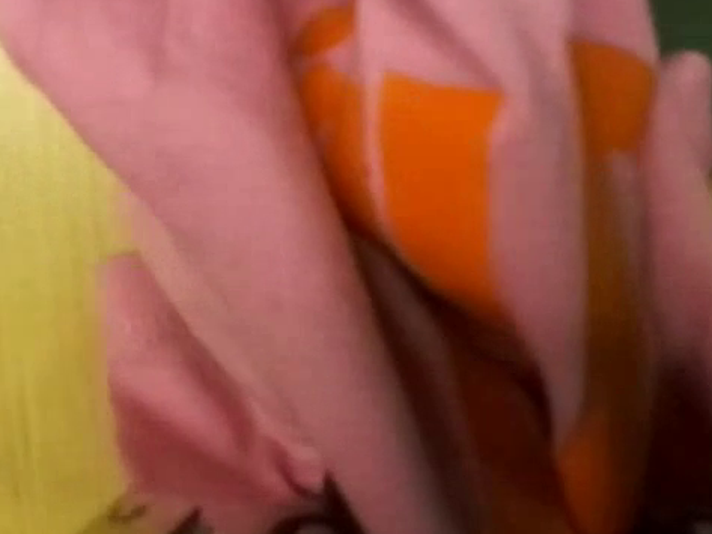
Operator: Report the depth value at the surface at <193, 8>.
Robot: 133 mm.
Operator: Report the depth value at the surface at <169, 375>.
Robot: 184 mm.
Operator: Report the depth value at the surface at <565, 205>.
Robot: 129 mm.
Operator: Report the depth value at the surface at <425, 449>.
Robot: 130 mm.
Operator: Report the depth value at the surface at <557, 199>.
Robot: 129 mm.
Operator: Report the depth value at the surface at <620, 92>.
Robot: 140 mm.
